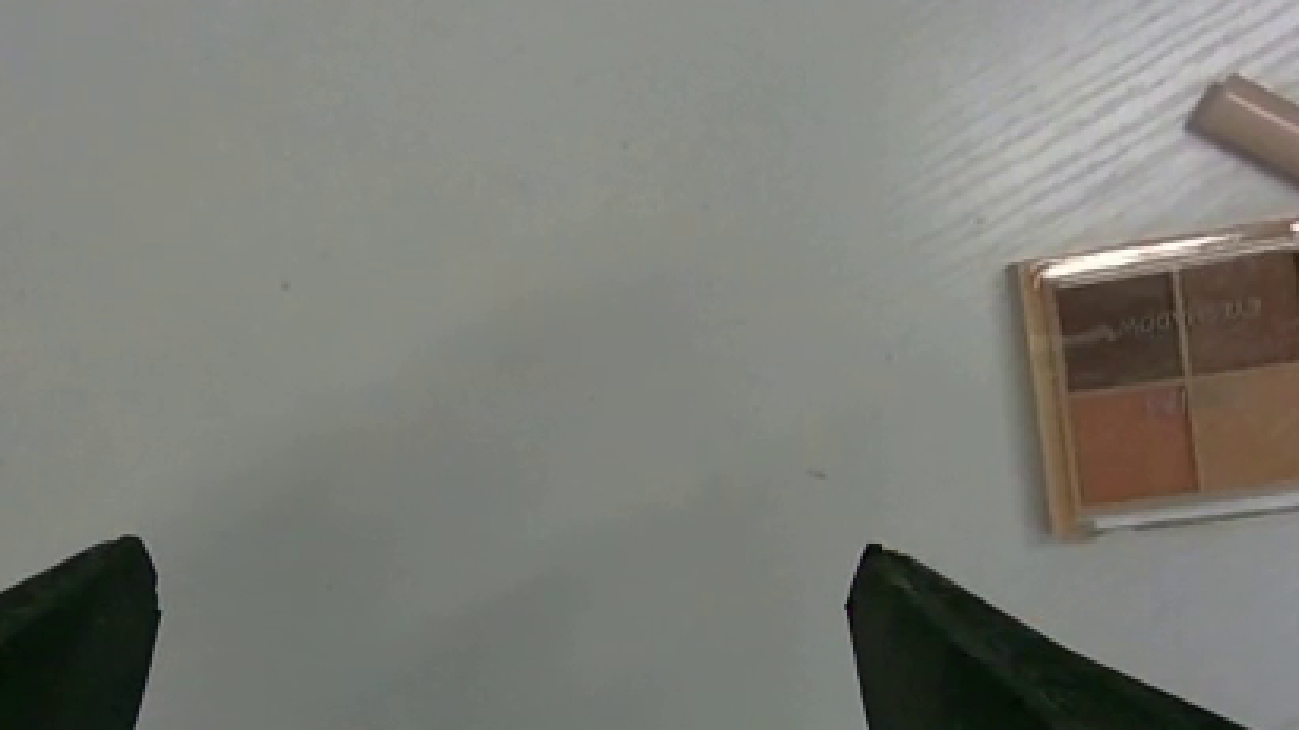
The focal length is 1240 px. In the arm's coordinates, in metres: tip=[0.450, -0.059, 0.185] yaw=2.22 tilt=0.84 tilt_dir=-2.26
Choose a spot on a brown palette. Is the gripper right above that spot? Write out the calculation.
Brown palette: pixel (1186, 374)
Spot straight below the gripper: (693, 447)
Offset right in the image ≈ 0.114 m
Offset up in the image ≈ 0.019 m
Image right, in the arm's axes = (cos(yaw), sin(yaw)) = (cos(2.22), sin(2.22)) = (-0.605, 0.797)
Image up, in the arm's axes = (-sin(yaw), cos(yaw)) = (-0.797, -0.605)
Move = offset right × image right + offset up × image up = 0.114 × (-0.605, 0.797) + 0.019 × (-0.797, -0.605) = (-0.084, 0.079) m
Target = tip + move = (0.450, -0.059) + (-0.084, 0.079) = (0.366, 0.020) m
Length of the move = √((-0.084)² + 0.079²) = 0.115 m
Lined up (within 0.02 m)? 0.115 ≥ 0.02, so no
